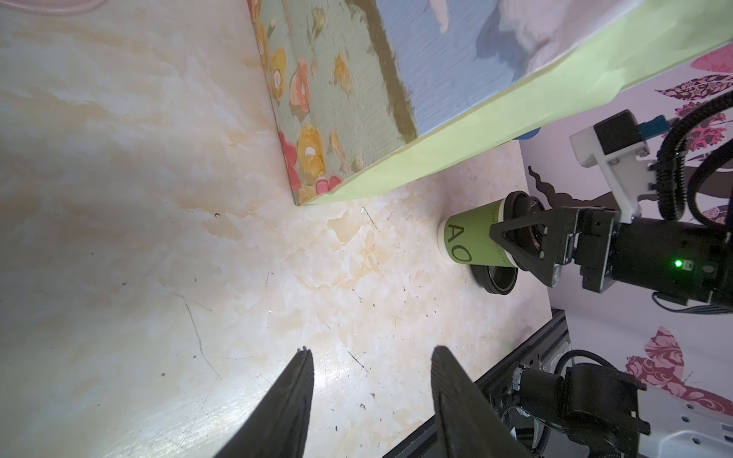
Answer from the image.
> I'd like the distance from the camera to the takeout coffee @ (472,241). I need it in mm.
330 mm.
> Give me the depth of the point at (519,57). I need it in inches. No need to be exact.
4 in.
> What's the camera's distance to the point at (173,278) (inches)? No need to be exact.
7 in.
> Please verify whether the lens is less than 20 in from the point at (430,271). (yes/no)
Yes.
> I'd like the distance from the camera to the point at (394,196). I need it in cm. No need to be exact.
33 cm.
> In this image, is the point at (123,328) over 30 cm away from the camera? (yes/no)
No.
